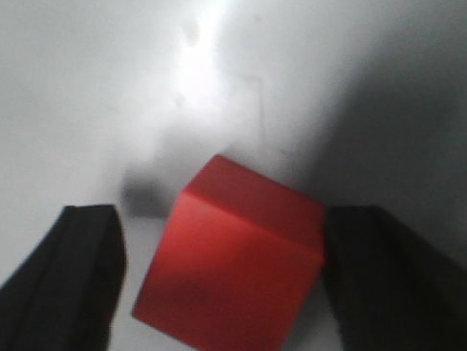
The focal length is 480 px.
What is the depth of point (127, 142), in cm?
15.1
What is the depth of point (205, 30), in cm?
13.8
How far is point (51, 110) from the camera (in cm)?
15.4
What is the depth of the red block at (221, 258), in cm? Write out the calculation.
True span ≈ 3.6 cm
Edges: (164, 231), (305, 298)
Apparent span = √((305 − 164)² + (298 − 231)²) = 156 px
Distance = focal length × true span / apparent span = 480 × 3.6 / 156 = 11.1 cm
